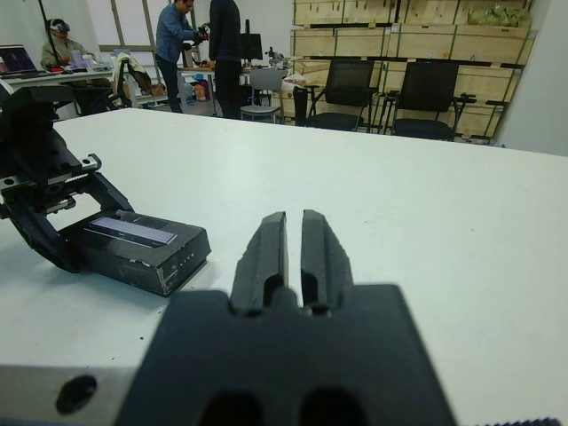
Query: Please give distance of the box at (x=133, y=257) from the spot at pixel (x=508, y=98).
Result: approx. 2885 millimeters
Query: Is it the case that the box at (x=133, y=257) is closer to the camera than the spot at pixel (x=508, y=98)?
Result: yep
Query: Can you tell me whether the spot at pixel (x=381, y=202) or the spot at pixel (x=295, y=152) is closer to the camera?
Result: the spot at pixel (x=381, y=202)
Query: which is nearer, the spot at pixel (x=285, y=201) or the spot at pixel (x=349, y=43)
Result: the spot at pixel (x=285, y=201)
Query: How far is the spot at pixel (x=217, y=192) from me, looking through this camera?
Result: approx. 358 millimeters
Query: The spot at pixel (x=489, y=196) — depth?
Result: approx. 353 millimeters
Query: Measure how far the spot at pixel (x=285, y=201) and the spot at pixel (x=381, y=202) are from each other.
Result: approx. 124 millimeters
